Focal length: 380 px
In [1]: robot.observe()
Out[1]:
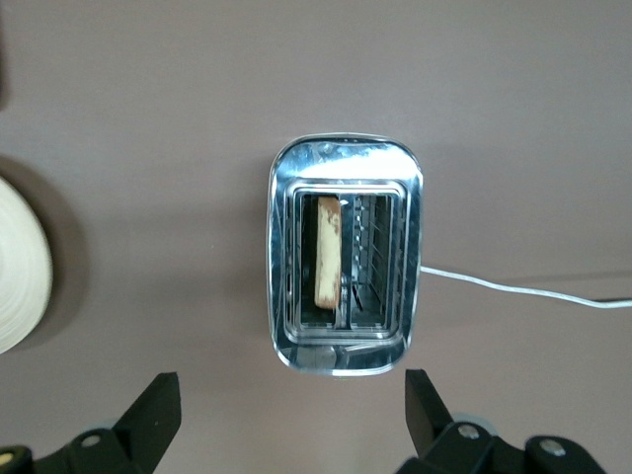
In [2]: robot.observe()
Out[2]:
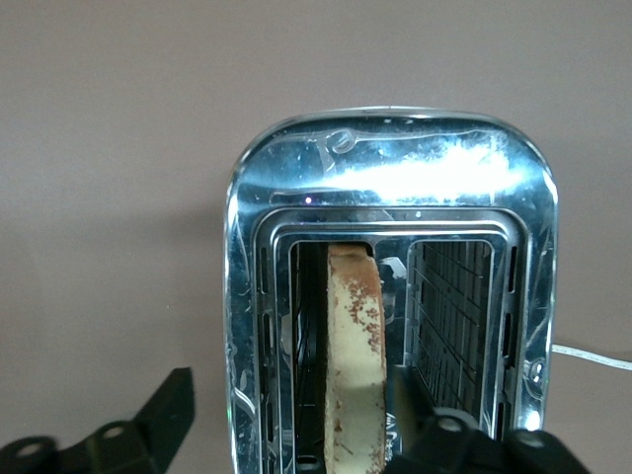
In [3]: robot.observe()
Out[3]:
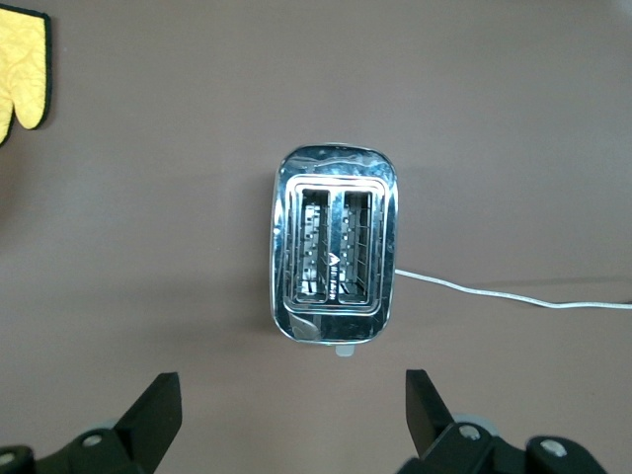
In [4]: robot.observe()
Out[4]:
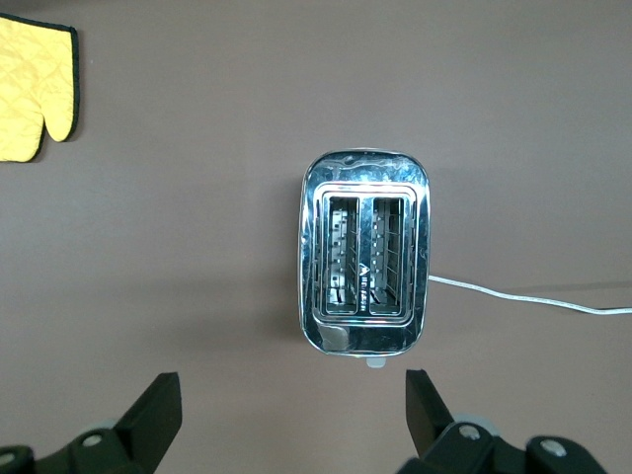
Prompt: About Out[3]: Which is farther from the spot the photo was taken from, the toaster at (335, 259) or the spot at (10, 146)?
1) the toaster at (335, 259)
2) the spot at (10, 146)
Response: 2

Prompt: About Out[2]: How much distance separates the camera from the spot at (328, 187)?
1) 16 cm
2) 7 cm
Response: 1

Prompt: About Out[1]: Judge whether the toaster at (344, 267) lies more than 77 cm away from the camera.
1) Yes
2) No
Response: 2

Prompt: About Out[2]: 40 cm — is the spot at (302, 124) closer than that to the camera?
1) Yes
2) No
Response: 1

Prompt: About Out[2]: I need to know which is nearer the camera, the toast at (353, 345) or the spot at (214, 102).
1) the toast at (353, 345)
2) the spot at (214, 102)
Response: 1

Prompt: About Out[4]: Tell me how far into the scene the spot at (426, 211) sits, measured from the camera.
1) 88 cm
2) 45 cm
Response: 2

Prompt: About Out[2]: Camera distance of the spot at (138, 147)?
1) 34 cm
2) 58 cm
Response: 1

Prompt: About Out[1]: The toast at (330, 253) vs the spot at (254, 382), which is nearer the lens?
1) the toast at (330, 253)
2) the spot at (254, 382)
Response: 1

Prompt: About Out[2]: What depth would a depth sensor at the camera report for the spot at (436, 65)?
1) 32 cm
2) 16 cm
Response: 1

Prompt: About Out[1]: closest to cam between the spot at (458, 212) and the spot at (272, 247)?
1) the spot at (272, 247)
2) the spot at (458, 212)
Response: 1

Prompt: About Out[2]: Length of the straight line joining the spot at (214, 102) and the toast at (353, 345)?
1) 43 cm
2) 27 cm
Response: 2

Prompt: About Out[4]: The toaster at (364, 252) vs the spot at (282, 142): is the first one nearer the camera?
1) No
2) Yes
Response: 2

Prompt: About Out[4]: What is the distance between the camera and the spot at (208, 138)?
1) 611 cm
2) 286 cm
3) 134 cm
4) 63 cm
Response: 4

